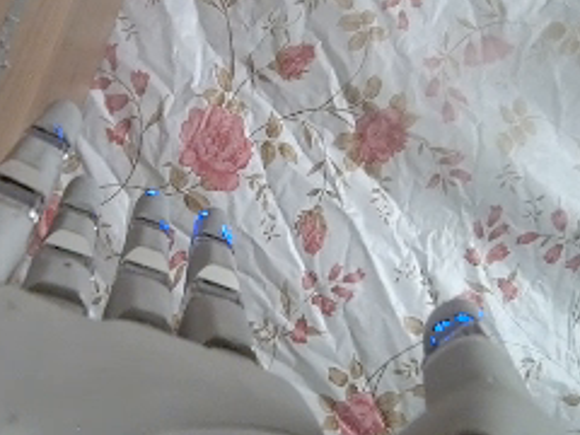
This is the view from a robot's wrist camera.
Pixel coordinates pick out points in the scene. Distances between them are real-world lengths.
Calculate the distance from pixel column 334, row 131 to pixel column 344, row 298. 161 millimeters
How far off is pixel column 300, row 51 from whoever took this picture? 561 millimeters
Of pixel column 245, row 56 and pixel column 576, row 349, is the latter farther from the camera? yes
